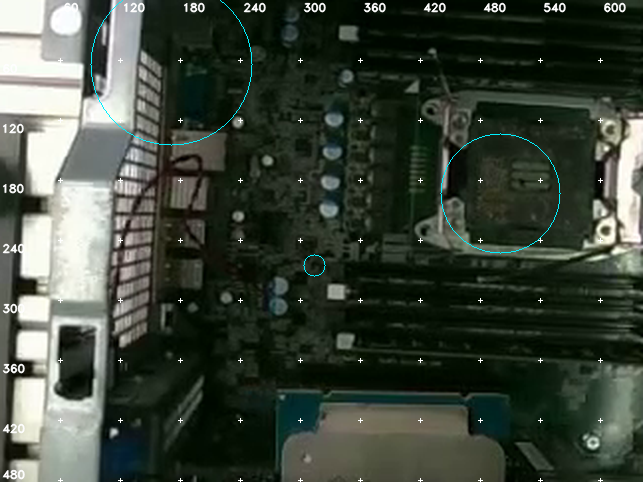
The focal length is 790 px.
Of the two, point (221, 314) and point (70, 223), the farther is point (221, 314).
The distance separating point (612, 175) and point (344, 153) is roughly 0.123 m.
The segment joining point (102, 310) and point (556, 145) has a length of 0.229 m.
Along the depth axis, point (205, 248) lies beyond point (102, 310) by 0.140 m.
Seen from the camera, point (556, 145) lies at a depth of 0.359 m.
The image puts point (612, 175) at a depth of 0.354 m.
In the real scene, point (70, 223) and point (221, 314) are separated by 0.157 m, point to point.
